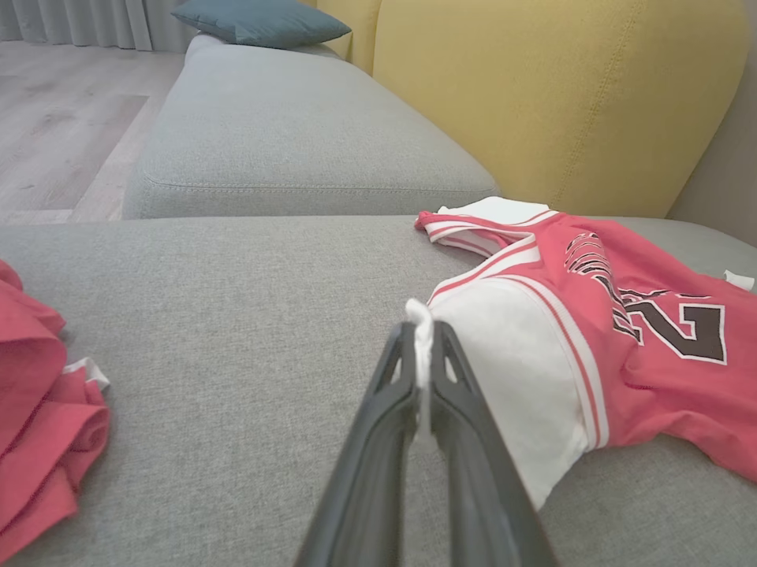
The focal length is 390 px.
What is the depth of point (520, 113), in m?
0.655
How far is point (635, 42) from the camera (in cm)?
49.8
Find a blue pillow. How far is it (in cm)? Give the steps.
Pixel: (282, 24)
Edge pixels: (187, 24), (343, 24)
Apparent span = 343 - 187 = 156 px
Physical span ≈ 55.8 cm
Distance = focal length * physical span / apparent span = 390 * 55.8 / 156 = 139.5 cm
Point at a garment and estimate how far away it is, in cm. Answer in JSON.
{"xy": [626, 351], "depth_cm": 22.0}
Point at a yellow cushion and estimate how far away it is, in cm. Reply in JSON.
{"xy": [576, 89], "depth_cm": 55.0}
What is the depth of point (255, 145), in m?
0.529
